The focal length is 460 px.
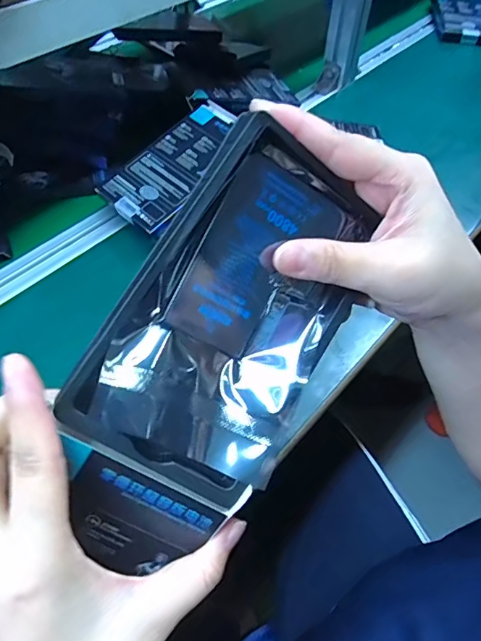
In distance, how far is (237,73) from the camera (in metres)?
0.660

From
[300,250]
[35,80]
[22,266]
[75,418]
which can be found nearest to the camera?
[75,418]

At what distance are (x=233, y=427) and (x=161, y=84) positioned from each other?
567 millimetres

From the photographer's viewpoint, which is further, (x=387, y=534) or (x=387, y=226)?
(x=387, y=534)

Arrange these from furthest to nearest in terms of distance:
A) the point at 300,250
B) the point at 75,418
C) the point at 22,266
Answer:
the point at 22,266 > the point at 300,250 > the point at 75,418

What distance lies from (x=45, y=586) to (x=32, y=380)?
7.7 centimetres

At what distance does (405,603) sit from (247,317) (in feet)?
0.632

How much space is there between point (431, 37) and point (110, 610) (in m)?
1.012

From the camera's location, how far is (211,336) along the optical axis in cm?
21.6

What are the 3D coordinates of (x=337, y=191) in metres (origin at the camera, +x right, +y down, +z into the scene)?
(0.048, -0.064, 0.228)

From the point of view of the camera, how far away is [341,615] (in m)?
0.299

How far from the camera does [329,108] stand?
73.4cm

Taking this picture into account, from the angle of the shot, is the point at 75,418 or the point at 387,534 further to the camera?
the point at 387,534

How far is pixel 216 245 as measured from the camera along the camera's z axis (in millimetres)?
212

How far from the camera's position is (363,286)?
21.8cm

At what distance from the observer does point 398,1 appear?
1.306 meters

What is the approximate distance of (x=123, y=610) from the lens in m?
0.189

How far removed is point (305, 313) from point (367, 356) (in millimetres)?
217

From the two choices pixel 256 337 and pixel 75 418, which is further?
pixel 256 337

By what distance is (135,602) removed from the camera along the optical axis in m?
0.193

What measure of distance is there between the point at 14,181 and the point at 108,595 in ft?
1.592

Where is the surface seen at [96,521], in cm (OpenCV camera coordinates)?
(-6.5, 9.2, 20.9)

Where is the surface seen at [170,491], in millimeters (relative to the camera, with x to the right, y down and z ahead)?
(-31, 76, 204)
